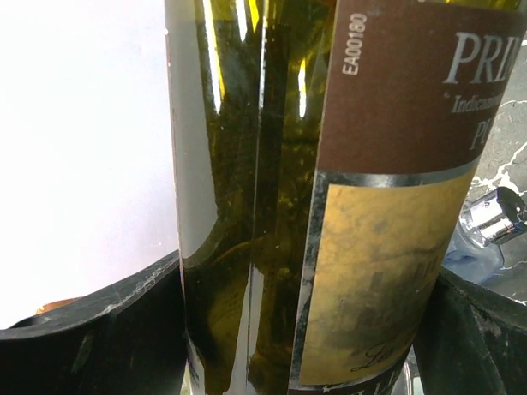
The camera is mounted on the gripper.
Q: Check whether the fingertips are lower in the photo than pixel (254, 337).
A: no
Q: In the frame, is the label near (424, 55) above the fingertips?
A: yes
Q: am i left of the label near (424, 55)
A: yes
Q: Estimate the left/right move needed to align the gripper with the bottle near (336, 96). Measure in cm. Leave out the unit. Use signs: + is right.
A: 0.7
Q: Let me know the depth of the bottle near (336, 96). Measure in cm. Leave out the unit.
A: 5.9
